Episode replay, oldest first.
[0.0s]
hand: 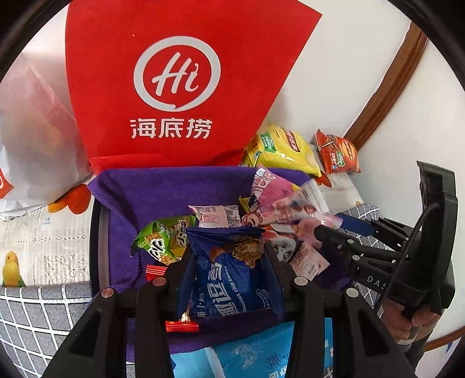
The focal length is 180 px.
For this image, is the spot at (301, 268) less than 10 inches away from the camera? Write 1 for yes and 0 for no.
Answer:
1
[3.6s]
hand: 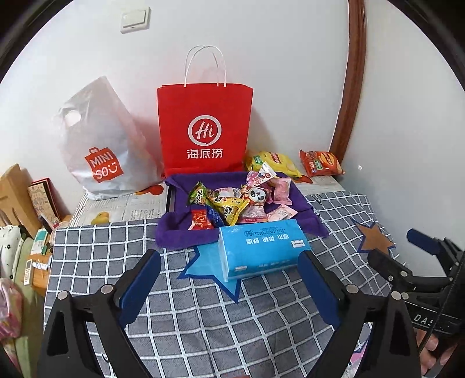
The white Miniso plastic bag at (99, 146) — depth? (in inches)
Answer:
12.5 inches
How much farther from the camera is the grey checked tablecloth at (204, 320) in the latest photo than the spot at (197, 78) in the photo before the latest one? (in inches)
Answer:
3.6 inches
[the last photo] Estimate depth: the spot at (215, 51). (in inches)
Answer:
15.2 inches
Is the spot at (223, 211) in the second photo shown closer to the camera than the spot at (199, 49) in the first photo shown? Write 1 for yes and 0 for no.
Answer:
0
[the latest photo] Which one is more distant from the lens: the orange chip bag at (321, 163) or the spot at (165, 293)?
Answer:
The orange chip bag at (321, 163)
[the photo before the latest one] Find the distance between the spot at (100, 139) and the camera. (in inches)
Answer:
6.3 inches
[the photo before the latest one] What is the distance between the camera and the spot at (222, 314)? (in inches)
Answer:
3.6 inches
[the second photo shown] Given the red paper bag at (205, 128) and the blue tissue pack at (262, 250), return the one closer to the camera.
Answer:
The blue tissue pack
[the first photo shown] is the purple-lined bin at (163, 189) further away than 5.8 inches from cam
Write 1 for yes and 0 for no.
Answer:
1
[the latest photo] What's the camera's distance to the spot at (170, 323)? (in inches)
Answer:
8.6 inches
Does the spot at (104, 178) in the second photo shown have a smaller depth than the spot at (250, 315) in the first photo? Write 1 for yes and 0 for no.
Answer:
0
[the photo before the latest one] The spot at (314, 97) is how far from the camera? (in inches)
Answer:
13.6 inches
